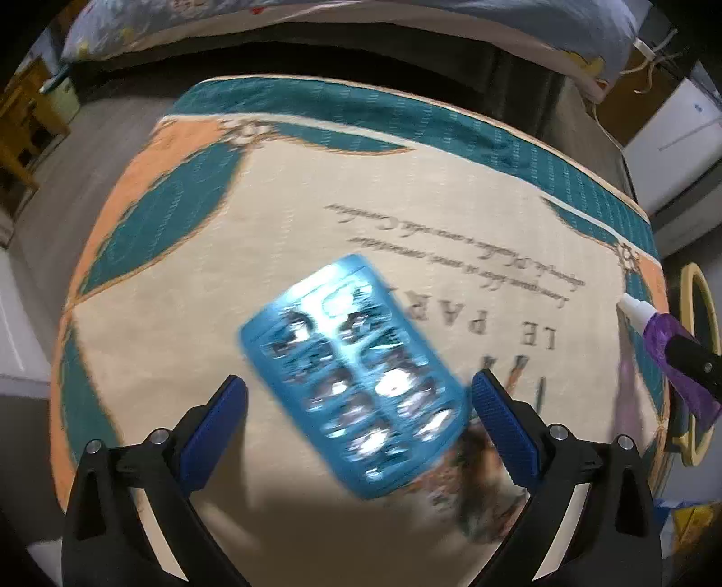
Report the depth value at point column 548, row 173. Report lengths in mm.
168 mm
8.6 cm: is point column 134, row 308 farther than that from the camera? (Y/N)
Y
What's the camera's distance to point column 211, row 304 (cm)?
11.9 cm
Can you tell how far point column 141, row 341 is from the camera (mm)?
108 mm
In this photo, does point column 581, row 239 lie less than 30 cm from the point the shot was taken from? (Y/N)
Y
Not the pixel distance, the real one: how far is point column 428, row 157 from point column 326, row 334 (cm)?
12.8 cm
